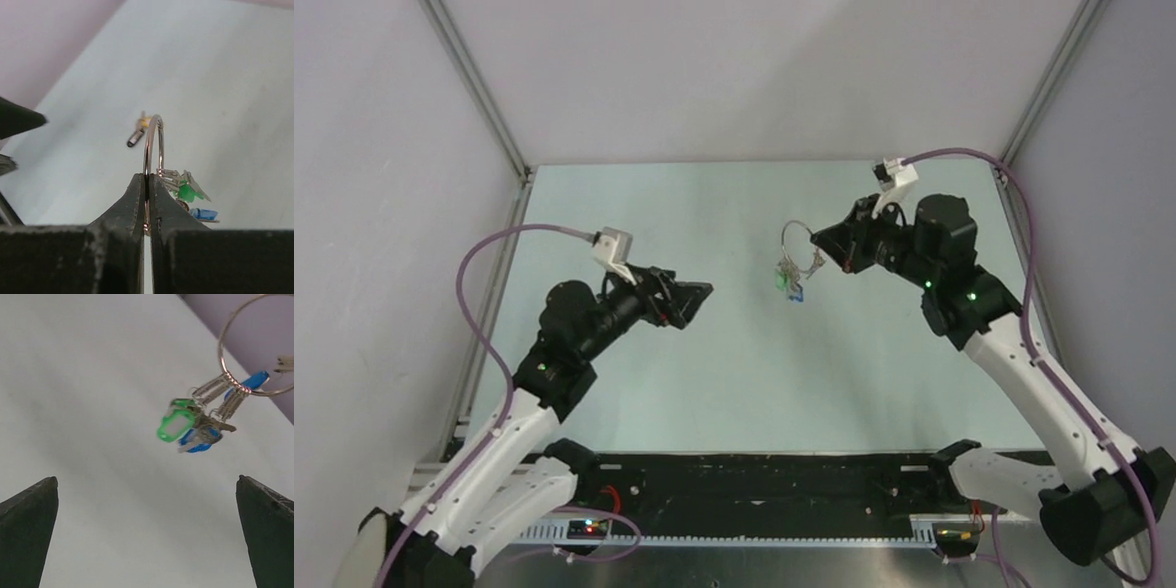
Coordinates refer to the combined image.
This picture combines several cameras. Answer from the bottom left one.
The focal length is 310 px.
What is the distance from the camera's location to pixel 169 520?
45.2cm

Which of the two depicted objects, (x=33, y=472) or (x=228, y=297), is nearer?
(x=33, y=472)

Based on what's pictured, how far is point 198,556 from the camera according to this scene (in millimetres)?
441

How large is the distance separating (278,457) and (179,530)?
0.328 meters

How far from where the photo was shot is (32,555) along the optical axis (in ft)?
0.380

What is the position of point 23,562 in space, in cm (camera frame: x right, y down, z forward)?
(-4.3, 4.2, 10.8)

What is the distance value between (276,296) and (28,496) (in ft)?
2.700

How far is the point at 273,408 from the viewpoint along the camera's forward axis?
76.6 cm

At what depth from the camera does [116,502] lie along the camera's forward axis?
16.99 inches

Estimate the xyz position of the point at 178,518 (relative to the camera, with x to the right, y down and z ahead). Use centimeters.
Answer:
(4.7, 11.5, 46.2)

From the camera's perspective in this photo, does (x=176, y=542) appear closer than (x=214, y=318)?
Yes

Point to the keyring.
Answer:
[223,338]

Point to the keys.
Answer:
[198, 422]

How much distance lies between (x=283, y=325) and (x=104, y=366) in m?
0.477

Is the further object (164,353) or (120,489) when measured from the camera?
(164,353)

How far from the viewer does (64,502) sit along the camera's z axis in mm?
398

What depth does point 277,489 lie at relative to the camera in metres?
0.600

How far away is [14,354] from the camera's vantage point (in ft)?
1.635

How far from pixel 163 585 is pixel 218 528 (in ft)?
0.449
